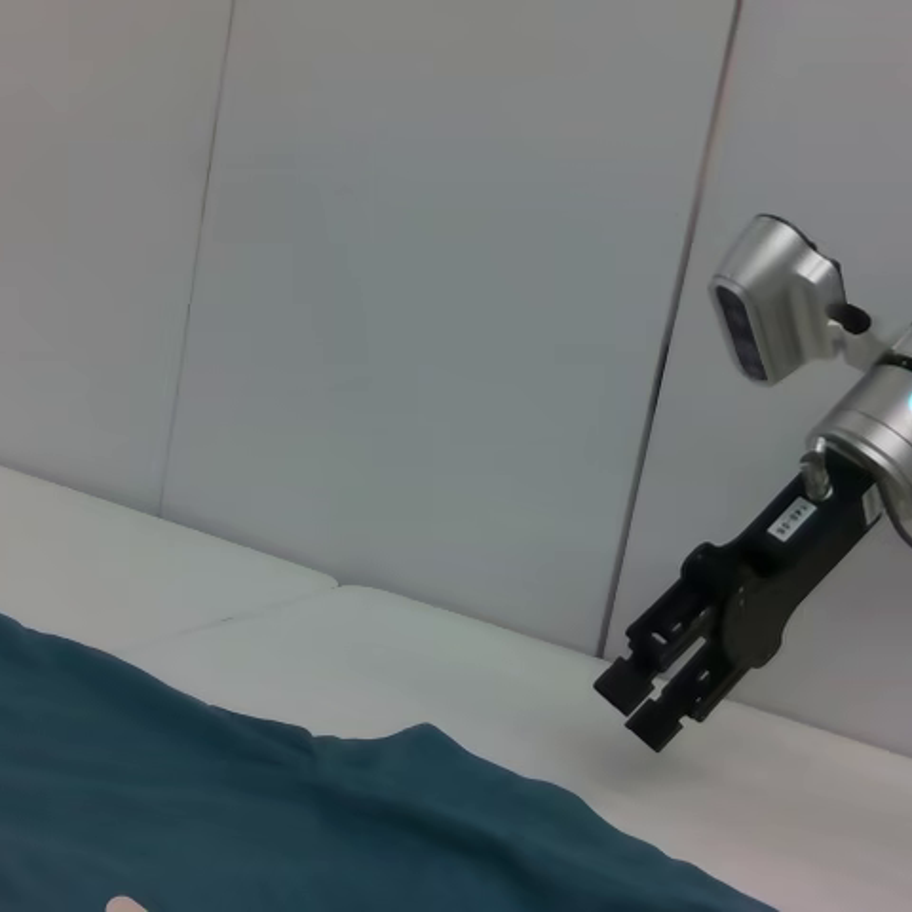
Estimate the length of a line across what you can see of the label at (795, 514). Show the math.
True span ≈ 2.2 cm
Endpoints: (776, 536), (807, 502)
Span in pixels = √((807 − 776)² + (536 − 502)²) = 46 px
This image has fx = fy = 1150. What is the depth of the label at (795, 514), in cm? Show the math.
Distance from the camera = focal length × true span / span in pixels = 1150 × 2.2 / 46 = 55.0 cm
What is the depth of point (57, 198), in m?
1.014
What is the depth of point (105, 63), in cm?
98.1
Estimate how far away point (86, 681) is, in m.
0.574
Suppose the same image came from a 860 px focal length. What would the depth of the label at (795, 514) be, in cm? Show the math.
Distance from the camera = focal length × true span / span in pixels = 860 × 2.2 / 46 = 41.1 cm
